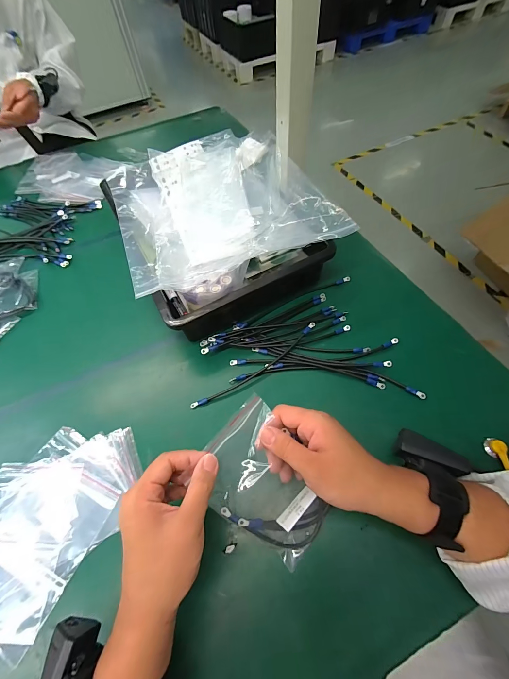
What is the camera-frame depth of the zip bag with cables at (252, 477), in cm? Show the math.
Edge pixels: (215, 435), (320, 527)
Actual size across the line of sight ≈ 15.4 cm
Size in the image = √((320 - 215)² + (527 - 435)²) = 140 px
Focal length ≈ 300 px
Distance = focal length × actual size / size in the image = 300 × 15.4 / 140 = 33.0 cm
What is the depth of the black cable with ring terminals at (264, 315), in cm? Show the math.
Edge pixels: (233, 329), (350, 276)
Actual size across the line of sight ≈ 21.8 cm
Size in the image = √((350 - 233)² + (329 - 276)²) = 128 px
Distance = focal length × actual size / size in the image = 300 × 21.8 / 128 = 51.1 cm
